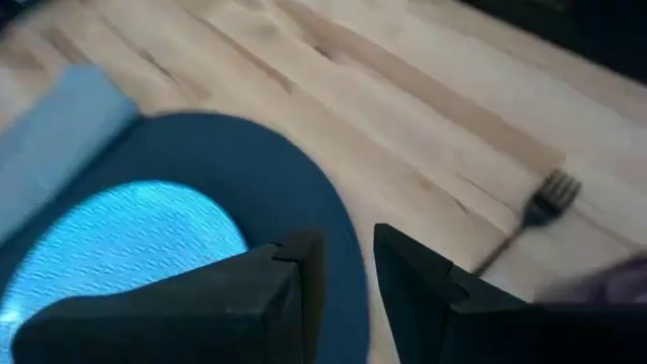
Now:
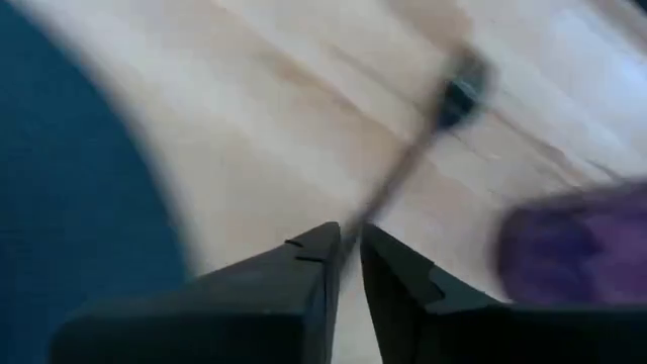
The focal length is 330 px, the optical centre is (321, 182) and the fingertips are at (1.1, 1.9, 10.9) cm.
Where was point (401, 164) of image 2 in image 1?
[499, 246]
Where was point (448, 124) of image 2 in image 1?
[535, 222]
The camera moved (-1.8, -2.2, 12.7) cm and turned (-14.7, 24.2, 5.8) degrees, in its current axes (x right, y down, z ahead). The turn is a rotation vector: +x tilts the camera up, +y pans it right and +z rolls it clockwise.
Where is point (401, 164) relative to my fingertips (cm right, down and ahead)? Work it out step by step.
Same point in image 1: (499, 246)
Lens distortion: small
Without the rotation = (499, 246) rotated by (14.7, -24.2, -5.8) degrees = (344, 148)
Disparity in x = 344 − 401 = -57 px
Pixels from centre = 344 − 321 = 23 px
Depth = (focal length × move right − pixels from centre × move ahead) / disparity = (330 × (-1.8) − 23 × 12.7) / (-57) = (-594 − 292.1) / (-57) = -886.1 / (-57) = 15.5 cm
Right of the camera = (x − centre x) × depth / focal length = (401 − 321) × 15.5 / 330 = 3.8 cm
Down from the camera = (y − centre y) × depth / focal length = (164 − 182) × 15.5 / 330 = -0.8 cm
From the fingertips = (right, down, depth) − fingertips = (3.8, -0.8, 15.5) − (1.1, 1.9, 10.9) = (2.7, -2.7, 4.6) cm
Between the fingers? no
